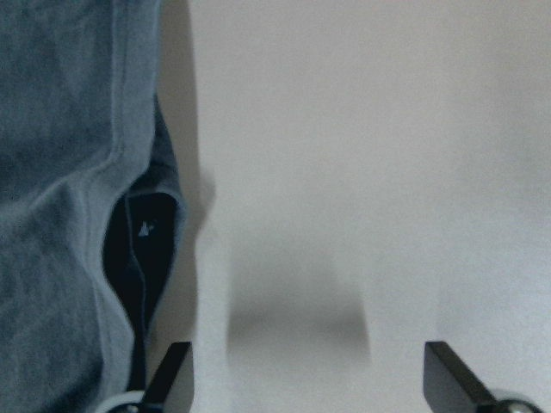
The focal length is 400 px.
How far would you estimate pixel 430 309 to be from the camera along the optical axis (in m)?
0.16

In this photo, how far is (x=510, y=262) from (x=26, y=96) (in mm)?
221

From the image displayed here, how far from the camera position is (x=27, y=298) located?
0.17 meters

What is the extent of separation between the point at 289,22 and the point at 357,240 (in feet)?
0.34

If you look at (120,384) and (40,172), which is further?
(40,172)

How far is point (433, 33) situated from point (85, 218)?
170mm

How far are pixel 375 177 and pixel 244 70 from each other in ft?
0.25

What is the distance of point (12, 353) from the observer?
6.40 inches

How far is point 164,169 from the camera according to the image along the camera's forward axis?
6.59 inches

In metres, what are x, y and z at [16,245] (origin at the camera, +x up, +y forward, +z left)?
(-0.017, 0.170, 0.111)

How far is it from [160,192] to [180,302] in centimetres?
4.7

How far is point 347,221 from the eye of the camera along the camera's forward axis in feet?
0.55

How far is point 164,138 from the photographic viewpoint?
6.78 inches

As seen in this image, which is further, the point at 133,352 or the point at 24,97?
the point at 24,97

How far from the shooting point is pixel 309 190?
0.17 metres

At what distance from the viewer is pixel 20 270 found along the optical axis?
0.17 meters

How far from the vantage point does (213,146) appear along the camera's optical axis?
0.581 feet

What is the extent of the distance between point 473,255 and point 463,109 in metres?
0.06

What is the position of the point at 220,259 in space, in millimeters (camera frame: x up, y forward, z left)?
(-23, 167, 23)

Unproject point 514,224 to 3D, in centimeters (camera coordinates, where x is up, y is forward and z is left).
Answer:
(-0.8, 16.2, -9.7)
